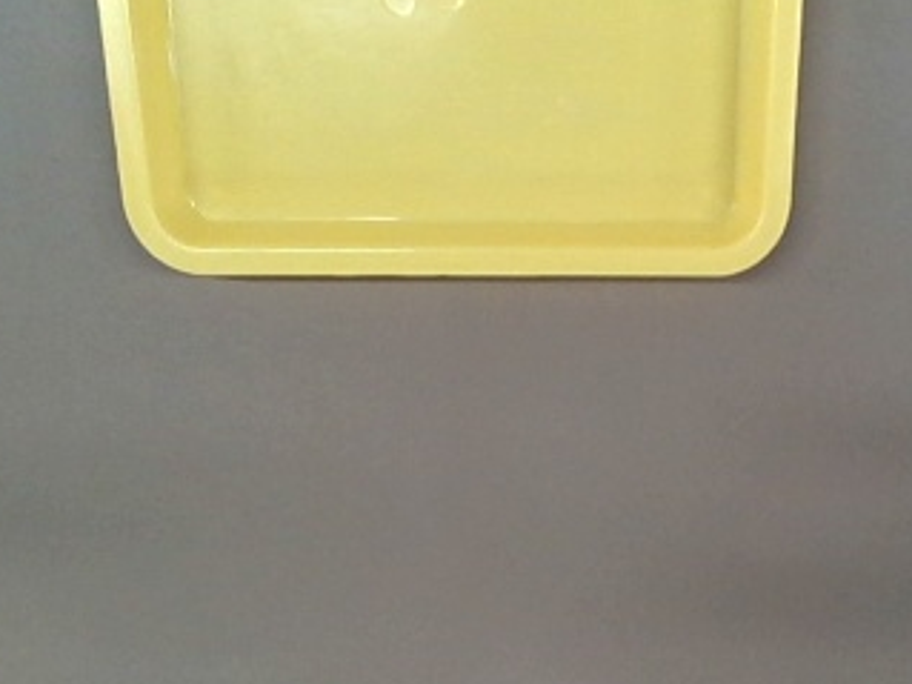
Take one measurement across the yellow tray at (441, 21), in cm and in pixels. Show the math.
Actual span ≈ 33.4 cm
Edge pixels: (101, 32), (801, 32)
Apparent span = 801 - 101 = 700 px
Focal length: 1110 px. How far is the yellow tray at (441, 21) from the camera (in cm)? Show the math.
Distance from the camera = focal length × actual span / apparent span = 1110 × 33.4 / 700 = 53.0 cm
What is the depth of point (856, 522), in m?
0.637
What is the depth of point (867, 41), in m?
0.554
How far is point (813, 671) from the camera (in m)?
0.668
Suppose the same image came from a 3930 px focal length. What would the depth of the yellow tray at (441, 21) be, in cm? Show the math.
Distance from the camera = focal length × actual span / apparent span = 3930 × 33.4 / 700 = 187.5 cm
